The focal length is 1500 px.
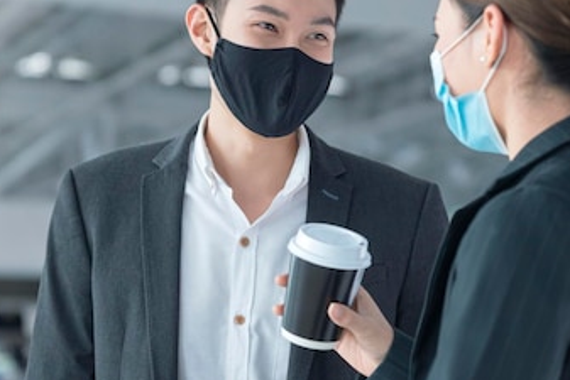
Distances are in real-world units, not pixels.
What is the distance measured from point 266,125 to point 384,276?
0.28 metres

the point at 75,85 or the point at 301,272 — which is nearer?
the point at 301,272

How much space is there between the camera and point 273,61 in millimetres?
2158

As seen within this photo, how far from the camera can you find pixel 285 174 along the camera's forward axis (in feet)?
7.42

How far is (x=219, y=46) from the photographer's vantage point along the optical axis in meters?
2.22

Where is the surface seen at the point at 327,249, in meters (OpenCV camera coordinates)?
(0.05, 0.07, 1.68)

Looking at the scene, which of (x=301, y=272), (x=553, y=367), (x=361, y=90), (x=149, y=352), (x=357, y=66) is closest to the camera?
(x=553, y=367)

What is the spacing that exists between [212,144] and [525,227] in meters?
0.97

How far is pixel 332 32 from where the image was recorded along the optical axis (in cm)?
222

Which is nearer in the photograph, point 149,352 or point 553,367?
point 553,367

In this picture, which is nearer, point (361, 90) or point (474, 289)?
point (474, 289)

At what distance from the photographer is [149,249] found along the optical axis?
214cm

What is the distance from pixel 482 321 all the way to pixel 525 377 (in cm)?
6

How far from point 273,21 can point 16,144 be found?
27.4m

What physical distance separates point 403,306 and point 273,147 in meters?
0.31

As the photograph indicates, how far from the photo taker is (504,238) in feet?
4.51

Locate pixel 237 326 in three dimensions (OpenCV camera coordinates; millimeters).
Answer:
(-66, 191, 2096)

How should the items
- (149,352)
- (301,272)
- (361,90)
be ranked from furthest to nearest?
1. (361,90)
2. (149,352)
3. (301,272)

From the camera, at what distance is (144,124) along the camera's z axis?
84.1 ft

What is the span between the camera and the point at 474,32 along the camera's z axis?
1.57m

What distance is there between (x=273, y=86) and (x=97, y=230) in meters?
0.33

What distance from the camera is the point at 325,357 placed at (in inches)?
81.9

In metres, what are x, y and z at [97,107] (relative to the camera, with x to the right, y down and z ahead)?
(-3.04, -1.34, 24.31)
